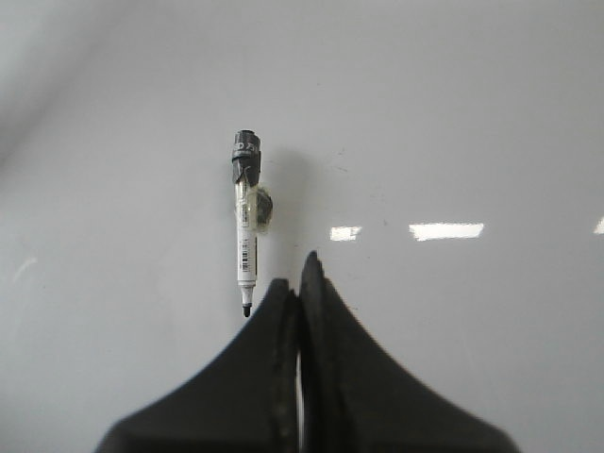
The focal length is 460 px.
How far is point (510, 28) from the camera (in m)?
0.392
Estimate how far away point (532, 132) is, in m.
0.377
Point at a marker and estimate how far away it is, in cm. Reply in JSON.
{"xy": [246, 148], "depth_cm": 34.2}
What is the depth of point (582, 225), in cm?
36.5
